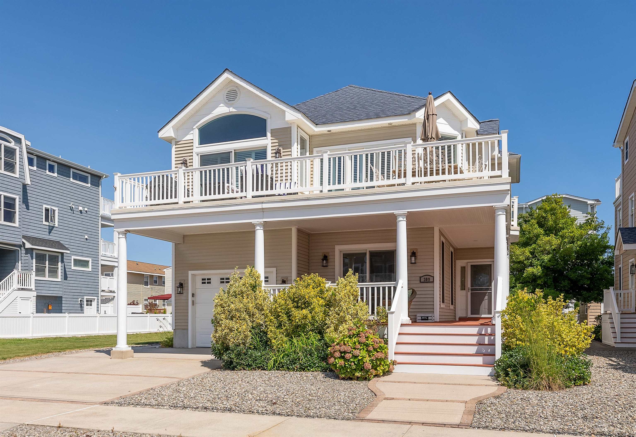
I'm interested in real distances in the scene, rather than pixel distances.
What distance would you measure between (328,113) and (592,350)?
33.0ft

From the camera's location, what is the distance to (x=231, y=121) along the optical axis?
50.5ft

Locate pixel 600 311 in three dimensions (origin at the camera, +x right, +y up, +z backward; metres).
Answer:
(15.12, -4.98, -28.11)

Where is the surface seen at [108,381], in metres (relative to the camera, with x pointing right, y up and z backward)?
(-3.74, -2.91, -9.36)

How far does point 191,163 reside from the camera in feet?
51.6

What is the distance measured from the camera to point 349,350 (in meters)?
8.99

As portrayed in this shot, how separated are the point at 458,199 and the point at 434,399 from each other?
4.71 meters

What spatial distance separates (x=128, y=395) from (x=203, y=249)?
7566 mm

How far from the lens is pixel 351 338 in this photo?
9383mm

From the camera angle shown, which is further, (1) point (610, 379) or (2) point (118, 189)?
(2) point (118, 189)

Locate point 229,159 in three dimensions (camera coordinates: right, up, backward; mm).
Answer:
(-2606, 1742, -15367)

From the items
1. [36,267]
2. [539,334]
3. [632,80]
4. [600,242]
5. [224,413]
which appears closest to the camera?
[224,413]

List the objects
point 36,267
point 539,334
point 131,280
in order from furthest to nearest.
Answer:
point 131,280 > point 36,267 > point 539,334

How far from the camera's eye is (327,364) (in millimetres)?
9812

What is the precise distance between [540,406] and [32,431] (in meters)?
6.00

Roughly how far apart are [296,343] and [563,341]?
478cm

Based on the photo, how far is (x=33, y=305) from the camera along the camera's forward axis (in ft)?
84.6

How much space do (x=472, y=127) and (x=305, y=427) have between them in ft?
36.8

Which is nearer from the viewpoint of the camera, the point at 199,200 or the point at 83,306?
the point at 199,200

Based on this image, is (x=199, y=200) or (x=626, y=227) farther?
(x=626, y=227)

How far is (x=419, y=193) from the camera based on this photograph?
10953 millimetres

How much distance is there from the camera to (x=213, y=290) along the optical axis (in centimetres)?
1527

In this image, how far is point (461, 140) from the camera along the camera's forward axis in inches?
417
